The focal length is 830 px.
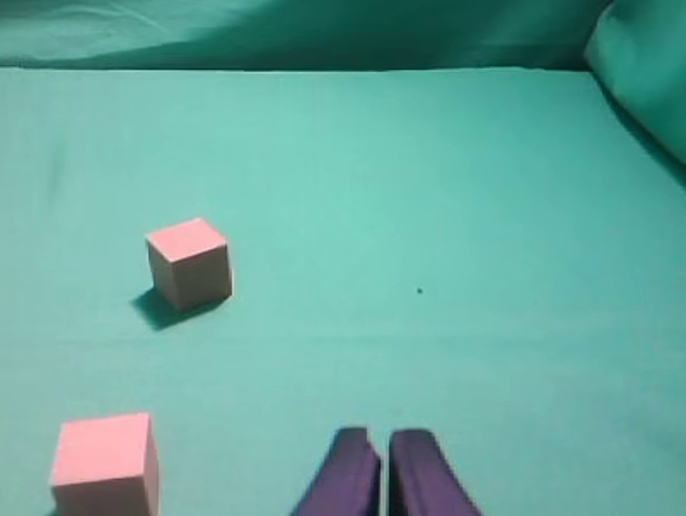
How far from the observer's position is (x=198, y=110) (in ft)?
2.063

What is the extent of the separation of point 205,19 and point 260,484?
0.480 m

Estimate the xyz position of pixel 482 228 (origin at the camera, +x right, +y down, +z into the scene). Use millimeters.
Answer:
(80, -17, 475)

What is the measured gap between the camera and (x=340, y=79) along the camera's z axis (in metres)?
0.681

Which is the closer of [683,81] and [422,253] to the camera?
[422,253]

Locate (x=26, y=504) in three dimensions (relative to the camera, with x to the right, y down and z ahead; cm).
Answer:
(-11.3, 8.8, 31.1)

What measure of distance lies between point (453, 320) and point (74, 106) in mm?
373

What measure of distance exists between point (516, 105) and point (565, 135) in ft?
0.198

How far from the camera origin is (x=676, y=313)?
1.320 ft

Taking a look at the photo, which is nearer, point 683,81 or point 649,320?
point 649,320

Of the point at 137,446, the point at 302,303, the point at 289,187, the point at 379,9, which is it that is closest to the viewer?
the point at 137,446

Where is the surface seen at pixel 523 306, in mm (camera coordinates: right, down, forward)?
(89, 24, 410)

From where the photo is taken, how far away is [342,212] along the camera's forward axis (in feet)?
1.613

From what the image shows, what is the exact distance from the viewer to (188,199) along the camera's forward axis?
50.9 centimetres

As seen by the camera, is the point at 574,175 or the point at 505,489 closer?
the point at 505,489

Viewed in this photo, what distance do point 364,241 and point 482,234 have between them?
0.067 meters

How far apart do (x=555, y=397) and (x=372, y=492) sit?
27.6 cm

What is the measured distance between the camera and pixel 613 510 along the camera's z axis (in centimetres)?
30.2

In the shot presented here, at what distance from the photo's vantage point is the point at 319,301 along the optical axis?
41.5 centimetres

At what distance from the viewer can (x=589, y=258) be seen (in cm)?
44.5

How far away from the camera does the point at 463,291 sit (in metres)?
0.422

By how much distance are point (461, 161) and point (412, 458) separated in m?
0.463

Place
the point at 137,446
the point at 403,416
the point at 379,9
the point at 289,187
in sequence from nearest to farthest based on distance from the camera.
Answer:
the point at 137,446 < the point at 403,416 < the point at 289,187 < the point at 379,9
